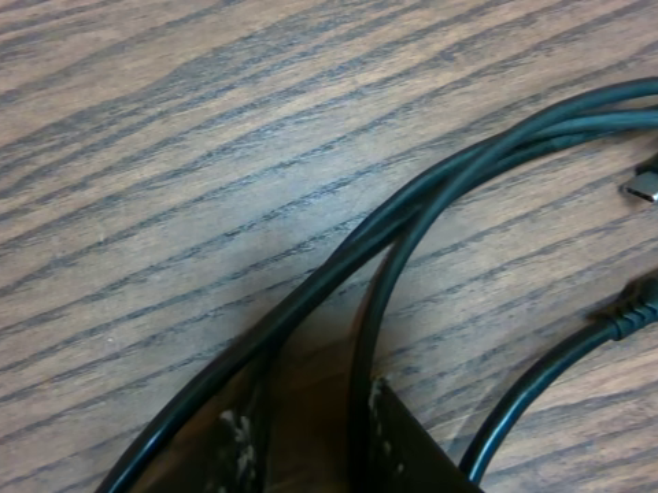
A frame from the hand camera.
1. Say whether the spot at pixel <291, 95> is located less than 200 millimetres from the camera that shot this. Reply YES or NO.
YES
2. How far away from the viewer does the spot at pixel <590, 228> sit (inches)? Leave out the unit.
4
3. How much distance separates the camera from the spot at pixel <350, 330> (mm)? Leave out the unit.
101
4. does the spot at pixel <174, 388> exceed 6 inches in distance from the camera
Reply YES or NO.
NO
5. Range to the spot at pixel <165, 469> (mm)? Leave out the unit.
95
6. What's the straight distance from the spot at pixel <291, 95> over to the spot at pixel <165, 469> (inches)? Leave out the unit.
4
